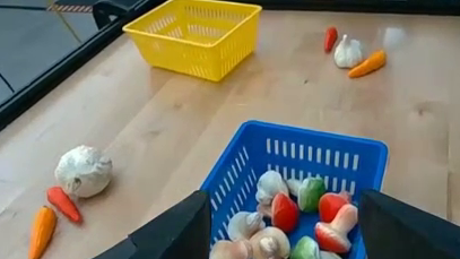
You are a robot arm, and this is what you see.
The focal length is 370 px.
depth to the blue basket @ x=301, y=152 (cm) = 28.9
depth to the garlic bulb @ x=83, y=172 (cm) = 31.7
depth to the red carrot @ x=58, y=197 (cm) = 32.6
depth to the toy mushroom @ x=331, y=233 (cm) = 24.7
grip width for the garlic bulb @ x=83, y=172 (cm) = 4.5
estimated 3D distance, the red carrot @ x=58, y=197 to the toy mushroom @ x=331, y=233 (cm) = 24.1
